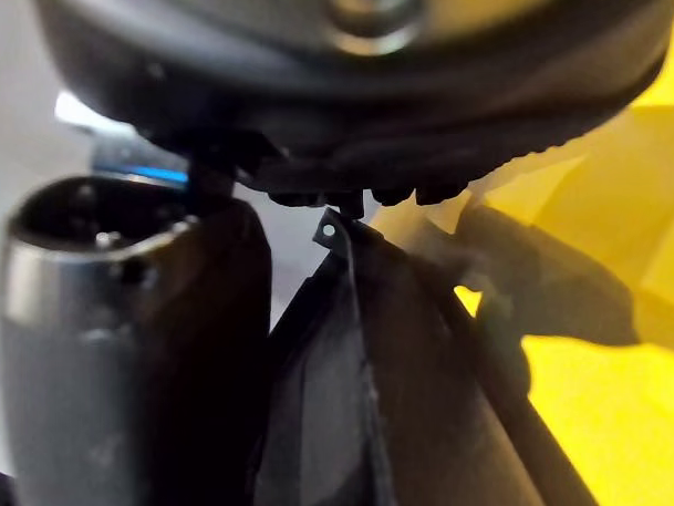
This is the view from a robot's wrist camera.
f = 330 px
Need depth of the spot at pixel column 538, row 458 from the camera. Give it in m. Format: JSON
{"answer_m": 0.073}

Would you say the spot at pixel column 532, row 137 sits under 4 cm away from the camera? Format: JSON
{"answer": false}

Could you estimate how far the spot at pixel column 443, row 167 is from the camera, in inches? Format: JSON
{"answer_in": 2.9}

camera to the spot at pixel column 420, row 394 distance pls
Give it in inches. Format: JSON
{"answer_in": 2.4}

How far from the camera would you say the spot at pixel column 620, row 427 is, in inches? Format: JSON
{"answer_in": 2.6}

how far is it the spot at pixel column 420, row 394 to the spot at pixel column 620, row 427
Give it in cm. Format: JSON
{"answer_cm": 4.4}

